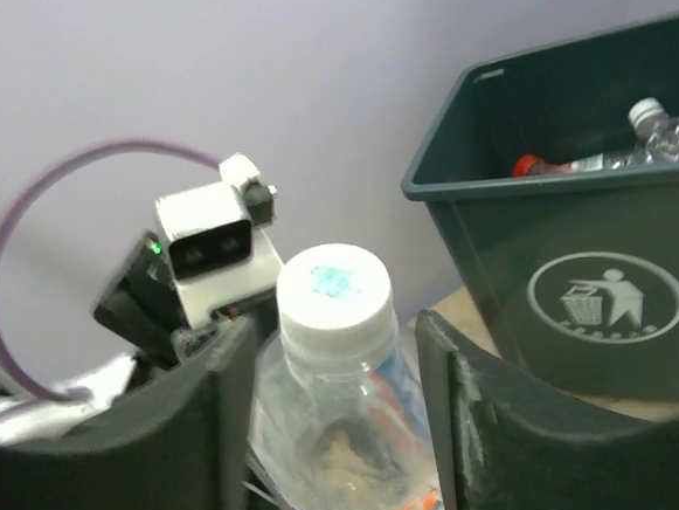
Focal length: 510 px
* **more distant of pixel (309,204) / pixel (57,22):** Pixel (309,204)
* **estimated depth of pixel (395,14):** 0.655 meters
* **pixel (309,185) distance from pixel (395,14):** 0.247 meters
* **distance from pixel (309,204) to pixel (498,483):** 0.664 meters
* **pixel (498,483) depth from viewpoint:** 0.076 meters
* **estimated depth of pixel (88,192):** 0.601 meters
